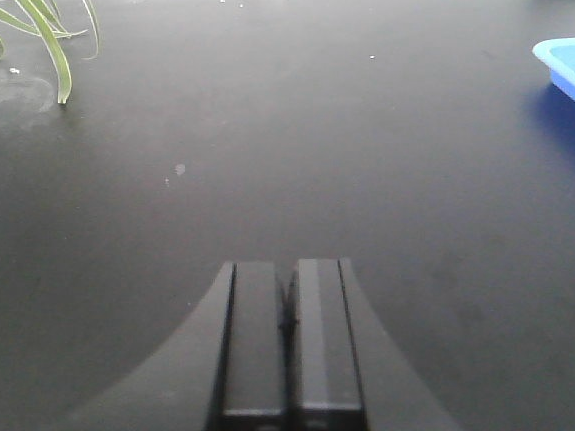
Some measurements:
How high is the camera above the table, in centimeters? 22.1 centimeters.
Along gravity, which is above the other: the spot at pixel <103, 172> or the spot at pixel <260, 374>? The spot at pixel <260, 374>.
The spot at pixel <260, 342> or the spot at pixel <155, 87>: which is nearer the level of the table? The spot at pixel <155, 87>.
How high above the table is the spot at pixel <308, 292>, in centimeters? 14.2 centimeters.
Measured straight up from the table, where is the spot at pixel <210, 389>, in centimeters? 15.4 centimeters.
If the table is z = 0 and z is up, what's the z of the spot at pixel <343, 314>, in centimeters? 14.3 centimeters.
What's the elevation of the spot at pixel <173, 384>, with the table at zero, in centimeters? 15.4 centimeters.
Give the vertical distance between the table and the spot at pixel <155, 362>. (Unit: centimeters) 15.0 centimeters.
